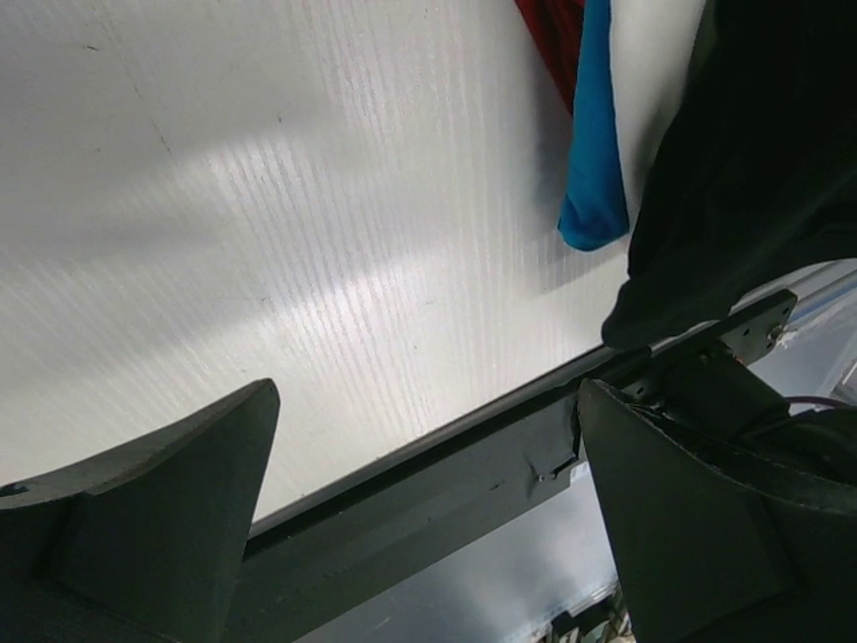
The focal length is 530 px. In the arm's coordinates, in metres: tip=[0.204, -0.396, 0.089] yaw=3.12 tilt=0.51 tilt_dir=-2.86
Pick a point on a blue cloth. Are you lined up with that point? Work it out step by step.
Blue cloth: pixel (593, 220)
Going straight down, the gripper lands at: (323, 262)
Error right in the image: about 0.098 m
Error up in the image: about 0.010 m
Image right, in the arm's axes = (cos(yaw), sin(yaw)) = (cos(3.12), sin(3.12)) = (-1.000, 0.022)
Image up, in the arm's axes = (-sin(yaw), cos(yaw)) = (-0.022, -1.000)
Move = error right * image right + error up * image up = 0.098 * (-1.000, 0.022) + 0.010 * (-0.022, -1.000) = (-0.098, -0.008) m
New position = tip + move = (0.204, -0.396) + (-0.098, -0.008) = (0.106, -0.404) m
Distance to move = sqrt((-0.098)^2 + (-0.008)^2) = 0.098 m
Lined up (within 0.02 m)? 0.098 >= 0.02, so no
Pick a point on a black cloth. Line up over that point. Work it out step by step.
Black cloth: pixel (751, 193)
Going straight down, the gripper lands at: (323, 262)
Error right in the image: about 0.095 m
Error up in the image: about 0.047 m
Image right, in the arm's axes = (cos(yaw), sin(yaw)) = (cos(3.12), sin(3.12)) = (-1.000, 0.022)
Image up, in the arm's axes = (-sin(yaw), cos(yaw)) = (-0.022, -1.000)
Move = error right * image right + error up * image up = 0.095 * (-1.000, 0.022) + 0.047 * (-0.022, -1.000) = (-0.096, -0.045) m
New position = tip + move = (0.204, -0.396) + (-0.096, -0.045) = (0.108, -0.441) m
Distance to move = sqrt((-0.096)^2 + (-0.045)^2) = 0.106 m
Lined up already (within 0.02 m)? 0.106 >= 0.02, so no
